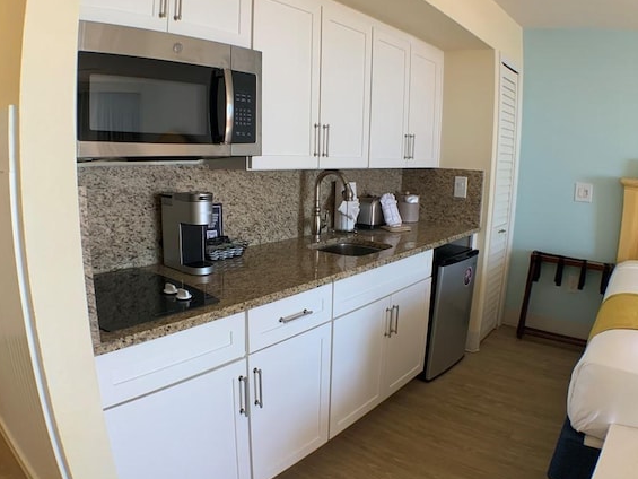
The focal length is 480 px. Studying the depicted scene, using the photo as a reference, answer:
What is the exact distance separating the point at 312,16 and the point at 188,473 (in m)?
1.94

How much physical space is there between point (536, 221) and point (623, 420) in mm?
2251

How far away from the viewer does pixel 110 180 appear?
6.16 ft

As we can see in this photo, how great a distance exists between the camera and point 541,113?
142 inches

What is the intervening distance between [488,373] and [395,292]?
1.15 metres

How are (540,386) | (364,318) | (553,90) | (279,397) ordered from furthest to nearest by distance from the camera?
(553,90), (540,386), (364,318), (279,397)

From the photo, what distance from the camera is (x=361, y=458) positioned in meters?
2.22

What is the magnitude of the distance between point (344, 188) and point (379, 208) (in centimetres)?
44

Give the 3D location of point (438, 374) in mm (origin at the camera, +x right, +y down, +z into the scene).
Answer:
(762, 860, 3014)

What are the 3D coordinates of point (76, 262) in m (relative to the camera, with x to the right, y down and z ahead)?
(-0.58, 0.06, 1.14)

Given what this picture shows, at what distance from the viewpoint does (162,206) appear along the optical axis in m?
1.99

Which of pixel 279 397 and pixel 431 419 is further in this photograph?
pixel 431 419

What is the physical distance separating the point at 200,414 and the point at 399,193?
2.35 meters

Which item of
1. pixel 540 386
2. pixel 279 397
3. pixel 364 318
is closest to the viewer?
pixel 279 397

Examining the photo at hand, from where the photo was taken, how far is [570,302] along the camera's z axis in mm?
3670

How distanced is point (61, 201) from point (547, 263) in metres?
3.57

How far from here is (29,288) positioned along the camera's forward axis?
1093mm

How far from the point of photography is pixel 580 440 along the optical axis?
180 cm

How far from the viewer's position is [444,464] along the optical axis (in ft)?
7.20

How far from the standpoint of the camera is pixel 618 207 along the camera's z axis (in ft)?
11.2

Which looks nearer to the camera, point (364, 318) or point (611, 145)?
point (364, 318)

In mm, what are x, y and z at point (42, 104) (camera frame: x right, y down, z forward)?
(-606, -295, 1045)
